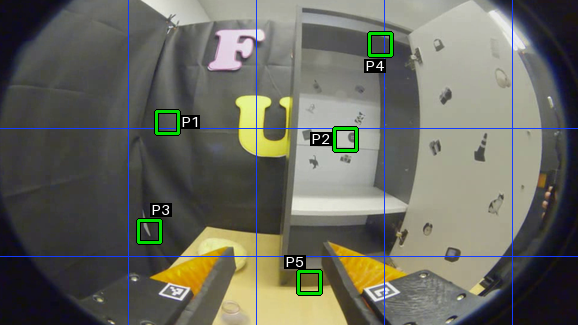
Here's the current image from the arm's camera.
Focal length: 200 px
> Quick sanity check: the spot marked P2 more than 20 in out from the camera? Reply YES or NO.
YES.
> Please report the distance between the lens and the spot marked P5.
Approximately 22 in.
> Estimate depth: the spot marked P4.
Approximately 19 in.
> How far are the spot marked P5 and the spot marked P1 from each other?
Approximately 39 in.
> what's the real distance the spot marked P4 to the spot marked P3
Approximately 57 in.
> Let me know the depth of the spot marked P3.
Approximately 31 in.
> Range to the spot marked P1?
Approximately 30 in.
